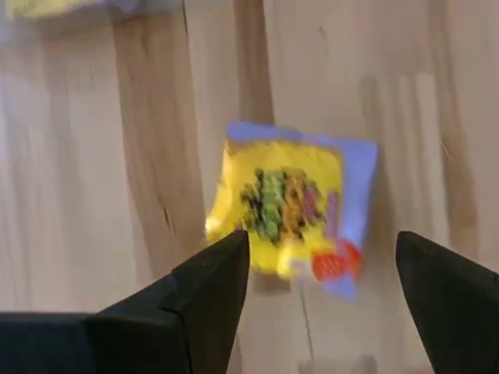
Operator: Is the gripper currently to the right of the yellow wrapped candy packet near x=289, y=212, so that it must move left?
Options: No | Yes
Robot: Yes
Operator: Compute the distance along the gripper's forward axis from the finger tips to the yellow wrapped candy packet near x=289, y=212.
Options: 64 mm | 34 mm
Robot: 64 mm
